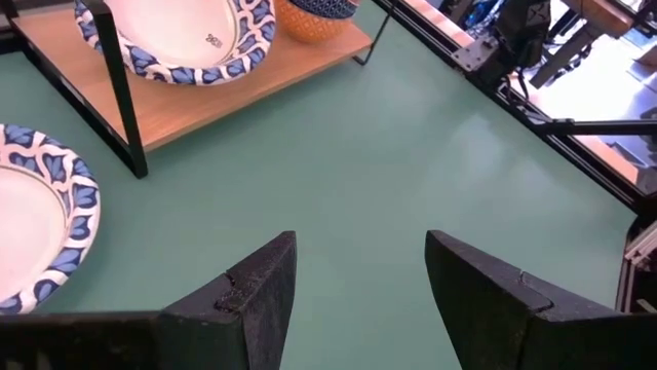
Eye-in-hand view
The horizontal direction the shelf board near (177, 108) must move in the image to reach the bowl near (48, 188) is left.
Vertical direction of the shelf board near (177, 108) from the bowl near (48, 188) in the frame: up
